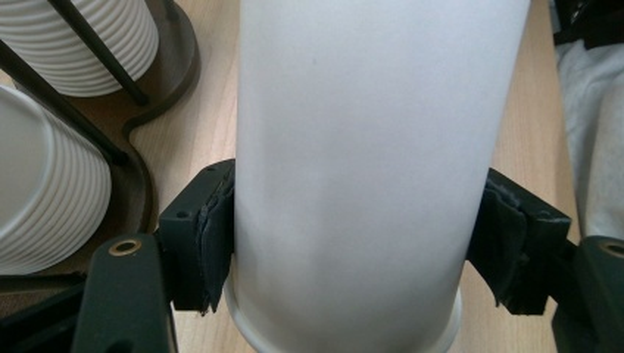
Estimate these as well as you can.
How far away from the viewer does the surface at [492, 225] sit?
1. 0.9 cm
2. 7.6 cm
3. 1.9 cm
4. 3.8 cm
2

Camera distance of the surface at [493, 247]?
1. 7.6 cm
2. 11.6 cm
1

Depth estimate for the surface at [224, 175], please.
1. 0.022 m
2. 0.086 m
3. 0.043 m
2

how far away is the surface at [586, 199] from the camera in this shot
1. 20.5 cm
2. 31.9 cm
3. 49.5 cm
1

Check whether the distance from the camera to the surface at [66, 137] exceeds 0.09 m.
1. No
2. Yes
2

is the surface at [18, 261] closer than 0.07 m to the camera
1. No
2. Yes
1

